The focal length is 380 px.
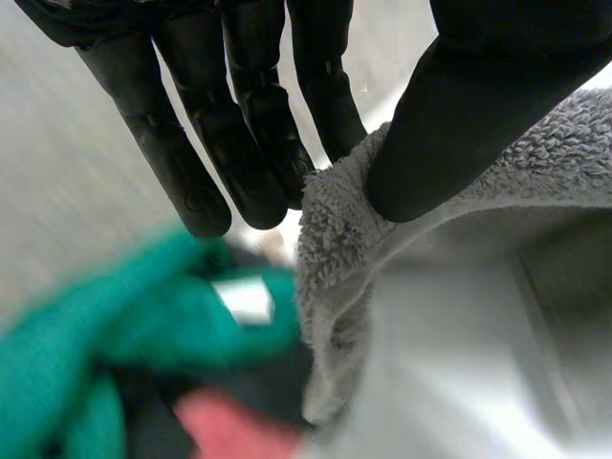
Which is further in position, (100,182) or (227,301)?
(100,182)

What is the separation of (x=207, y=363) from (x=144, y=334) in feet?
0.149

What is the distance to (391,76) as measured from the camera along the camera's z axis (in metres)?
0.734

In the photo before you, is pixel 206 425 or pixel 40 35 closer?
pixel 206 425

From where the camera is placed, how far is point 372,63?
712 mm

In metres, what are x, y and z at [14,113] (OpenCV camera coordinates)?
(-0.385, -0.157, 0.490)

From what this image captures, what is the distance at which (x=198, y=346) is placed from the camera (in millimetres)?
242

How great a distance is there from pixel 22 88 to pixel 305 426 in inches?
21.63

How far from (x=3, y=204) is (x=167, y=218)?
0.690ft

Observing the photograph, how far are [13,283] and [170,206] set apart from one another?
0.236m

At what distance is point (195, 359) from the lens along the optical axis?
24.2 centimetres

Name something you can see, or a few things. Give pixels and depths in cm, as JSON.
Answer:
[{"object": "green cloth", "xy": [116, 326], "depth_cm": 24.3}]

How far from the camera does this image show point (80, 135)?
0.525 meters

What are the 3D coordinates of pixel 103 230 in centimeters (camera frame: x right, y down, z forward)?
(-30.3, -0.3, 55.7)

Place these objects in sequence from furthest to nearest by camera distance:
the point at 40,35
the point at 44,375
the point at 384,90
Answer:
the point at 384,90
the point at 40,35
the point at 44,375

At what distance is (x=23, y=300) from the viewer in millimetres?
526

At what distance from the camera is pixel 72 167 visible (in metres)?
0.527

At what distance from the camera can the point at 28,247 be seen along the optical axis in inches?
20.44
